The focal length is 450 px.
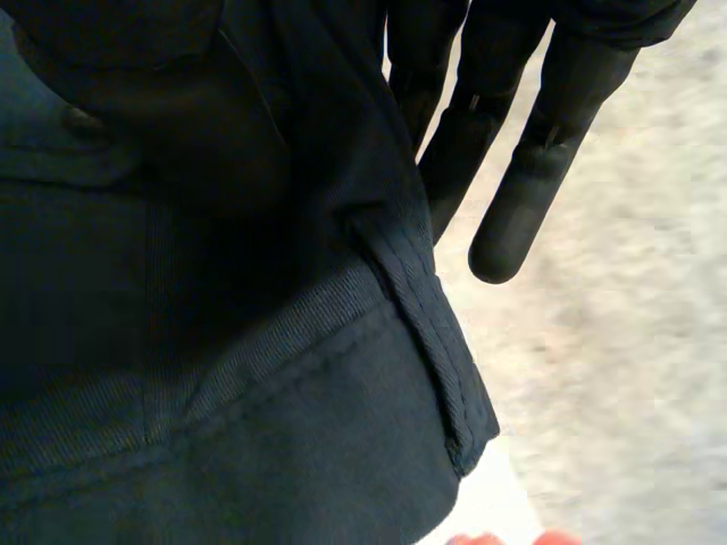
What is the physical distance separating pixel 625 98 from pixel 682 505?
1.520 ft

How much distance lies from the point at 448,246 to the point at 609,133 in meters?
0.224

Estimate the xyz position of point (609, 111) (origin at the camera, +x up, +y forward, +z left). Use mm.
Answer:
(178, 502, -283)

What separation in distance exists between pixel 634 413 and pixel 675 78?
375 mm

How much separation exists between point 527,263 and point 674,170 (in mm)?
182

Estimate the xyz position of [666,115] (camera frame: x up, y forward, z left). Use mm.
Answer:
(168, 483, -334)

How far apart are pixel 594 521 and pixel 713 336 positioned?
0.259 m

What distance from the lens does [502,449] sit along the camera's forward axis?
0.571 metres

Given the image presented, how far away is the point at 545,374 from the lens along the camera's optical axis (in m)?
0.547

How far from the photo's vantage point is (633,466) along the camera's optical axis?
0.516 m

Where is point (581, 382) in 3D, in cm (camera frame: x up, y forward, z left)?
(-13.6, 53.2, -26.5)

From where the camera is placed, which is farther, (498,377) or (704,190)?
(498,377)

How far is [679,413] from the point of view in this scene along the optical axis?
49.5 cm

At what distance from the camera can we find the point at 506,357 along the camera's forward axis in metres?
0.564

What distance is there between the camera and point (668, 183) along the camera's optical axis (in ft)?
1.593

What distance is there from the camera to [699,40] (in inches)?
18.41

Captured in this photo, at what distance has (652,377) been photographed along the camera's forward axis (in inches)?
19.81

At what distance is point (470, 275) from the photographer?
1.883 ft

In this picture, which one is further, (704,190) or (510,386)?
(510,386)

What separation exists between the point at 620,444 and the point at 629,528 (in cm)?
10.1
